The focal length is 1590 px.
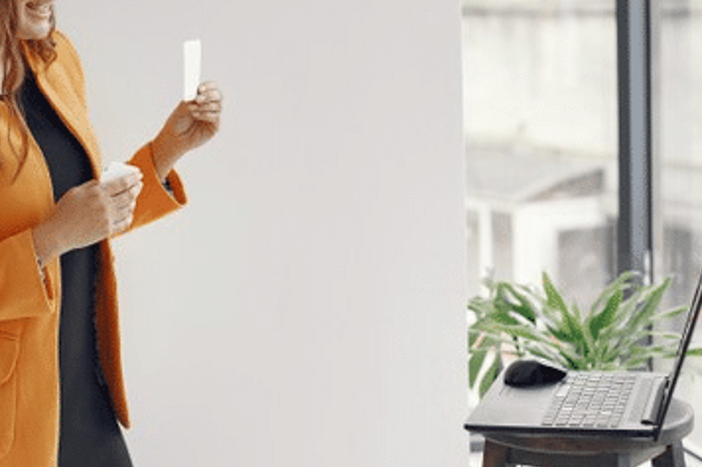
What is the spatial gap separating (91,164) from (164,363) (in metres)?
0.60

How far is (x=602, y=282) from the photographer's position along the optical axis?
15.0 ft

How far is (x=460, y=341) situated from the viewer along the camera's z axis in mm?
3111

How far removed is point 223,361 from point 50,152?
72 centimetres

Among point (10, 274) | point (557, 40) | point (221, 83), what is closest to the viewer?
point (10, 274)

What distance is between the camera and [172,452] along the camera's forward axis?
2902mm

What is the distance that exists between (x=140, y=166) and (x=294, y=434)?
28.0 inches

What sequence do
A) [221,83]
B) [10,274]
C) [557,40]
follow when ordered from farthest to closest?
[557,40]
[221,83]
[10,274]

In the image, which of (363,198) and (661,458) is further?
(363,198)

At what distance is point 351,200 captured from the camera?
2.99 m

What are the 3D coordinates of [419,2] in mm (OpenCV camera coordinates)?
(129, -436, 3001)

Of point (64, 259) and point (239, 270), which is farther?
point (239, 270)

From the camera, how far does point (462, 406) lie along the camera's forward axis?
10.3 ft

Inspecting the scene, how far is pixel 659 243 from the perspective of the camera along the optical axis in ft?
14.7

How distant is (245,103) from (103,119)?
27cm

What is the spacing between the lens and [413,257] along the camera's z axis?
3050mm

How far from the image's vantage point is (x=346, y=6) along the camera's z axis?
295cm

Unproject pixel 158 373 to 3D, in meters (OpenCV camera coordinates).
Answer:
(-0.35, 0.25, 2.87)

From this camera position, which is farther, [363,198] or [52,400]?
[363,198]

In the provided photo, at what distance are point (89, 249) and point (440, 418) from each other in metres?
0.98

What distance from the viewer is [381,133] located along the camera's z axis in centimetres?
300

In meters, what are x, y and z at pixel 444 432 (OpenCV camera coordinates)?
(0.18, 0.39, 3.12)

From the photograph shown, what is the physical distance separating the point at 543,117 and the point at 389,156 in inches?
62.1
